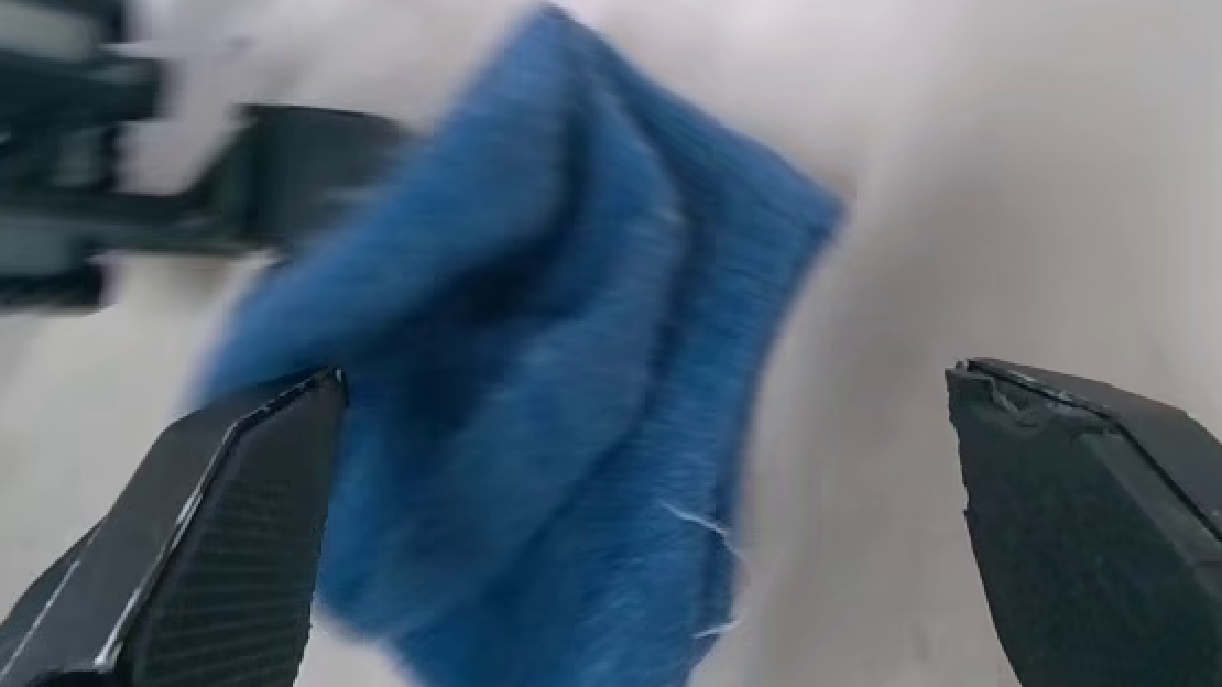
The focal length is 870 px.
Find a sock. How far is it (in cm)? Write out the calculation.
Location: (555, 415)
Edge pixels: (365, 634), (719, 126)
Span in the image = sqrt((719 - 365)^2 + (634 - 126)^2) = 619 px
True span: about 8.6 cm
Distance from the camera = focal length * true span / span in the image = 870 * 8.6 / 619 = 12.1 cm
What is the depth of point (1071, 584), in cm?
7.4
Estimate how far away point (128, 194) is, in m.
0.17
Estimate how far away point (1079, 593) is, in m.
0.07
